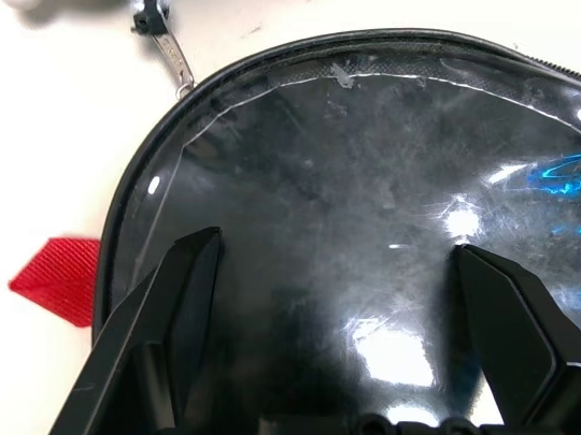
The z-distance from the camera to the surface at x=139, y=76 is 6.7 in.
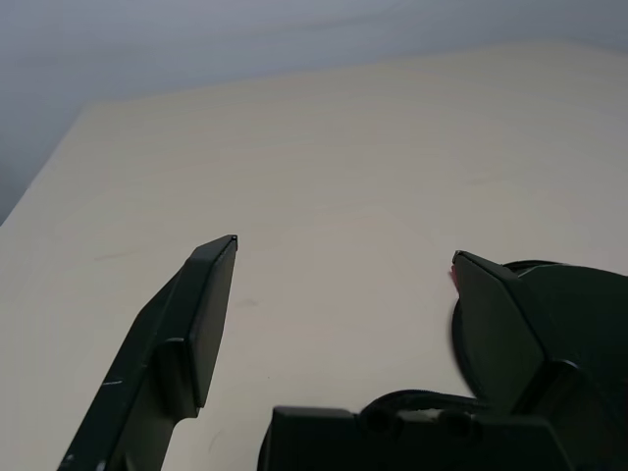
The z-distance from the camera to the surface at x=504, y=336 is 3.7 in.
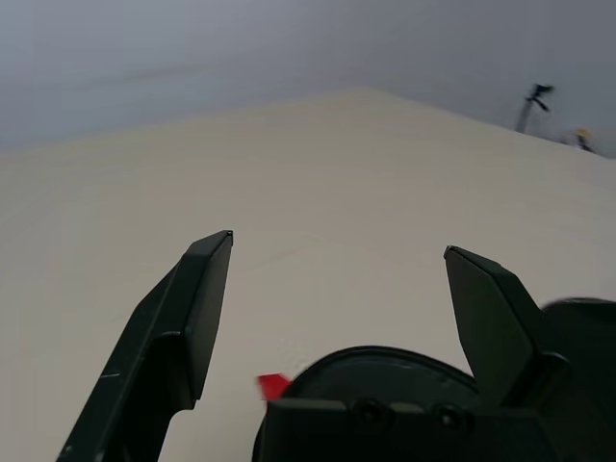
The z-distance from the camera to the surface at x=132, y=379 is 2.6 in.
